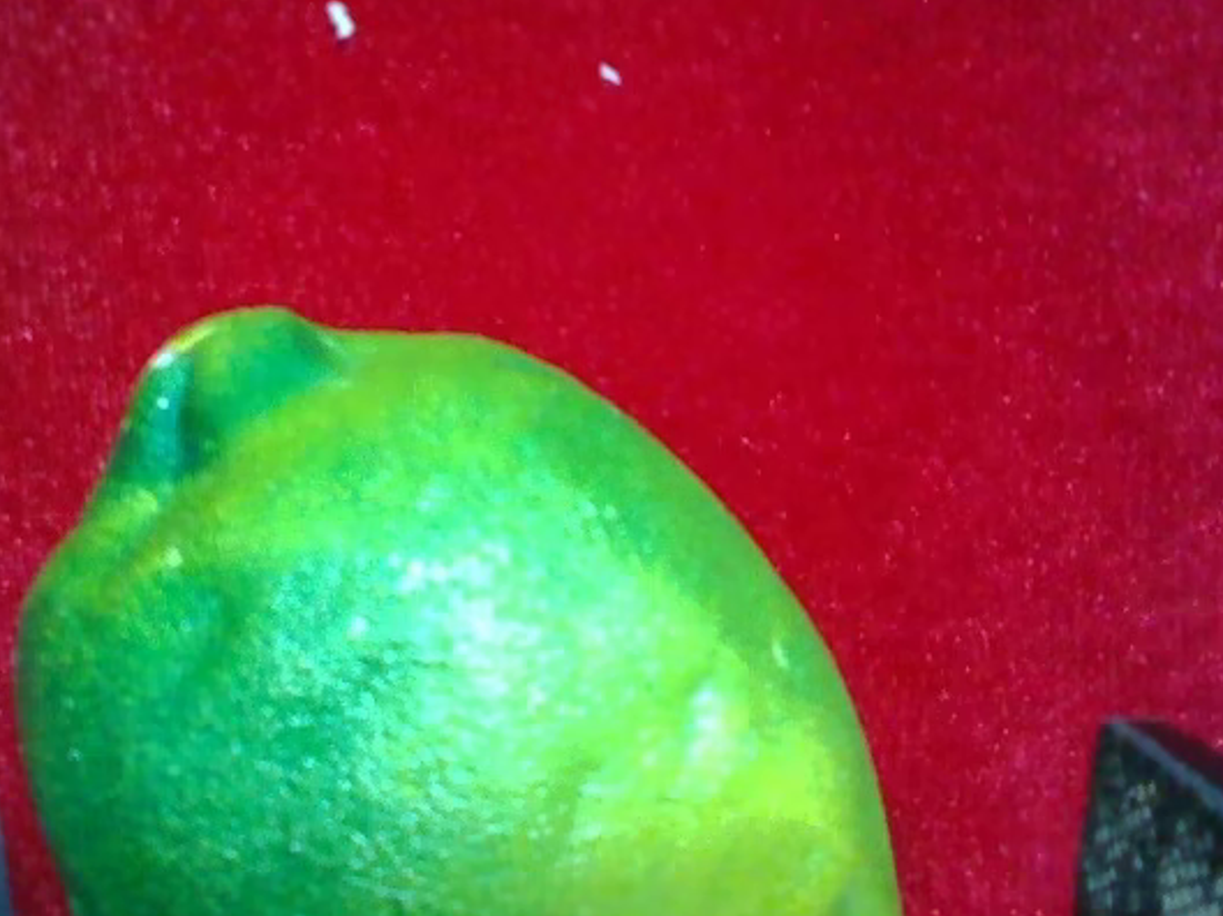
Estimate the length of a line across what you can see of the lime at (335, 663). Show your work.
Actual size ~ 6.1 cm
Endpoints: (17, 663), (835, 663)
Size in the image = 835 - 17 = 818 px
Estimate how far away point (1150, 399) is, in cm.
16.5
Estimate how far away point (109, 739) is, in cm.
9.3
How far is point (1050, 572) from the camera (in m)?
0.165
